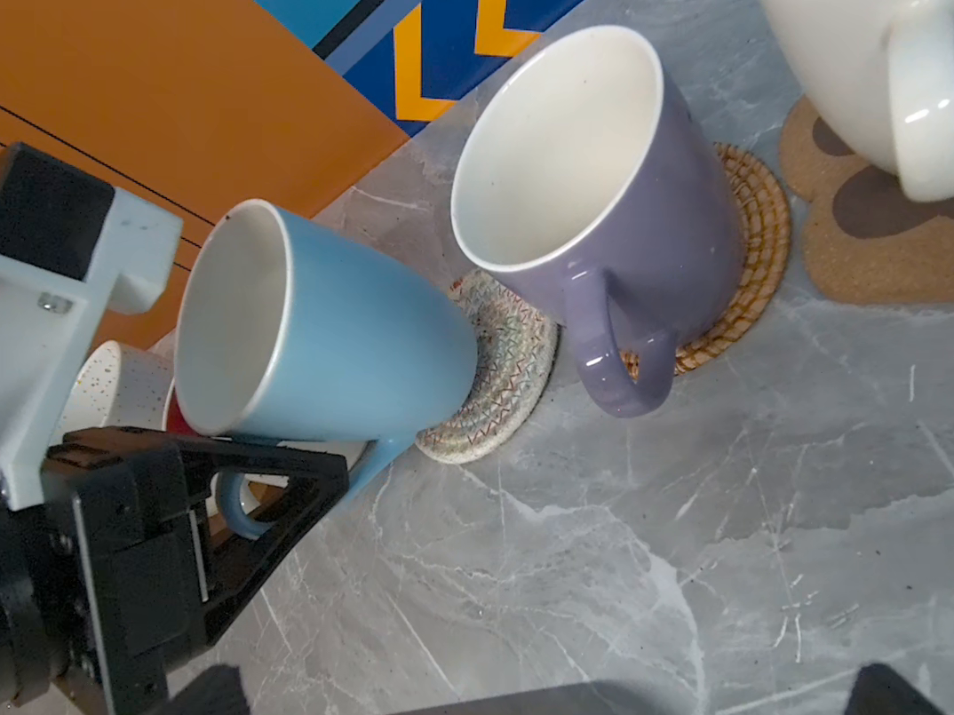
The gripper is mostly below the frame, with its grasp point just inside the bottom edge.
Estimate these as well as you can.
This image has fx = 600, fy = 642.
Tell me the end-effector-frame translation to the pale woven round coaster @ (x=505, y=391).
21 millimetres to the left, 59 millimetres down and 192 millimetres forward
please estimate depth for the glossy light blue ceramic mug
~212 millimetres
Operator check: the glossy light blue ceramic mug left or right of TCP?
left
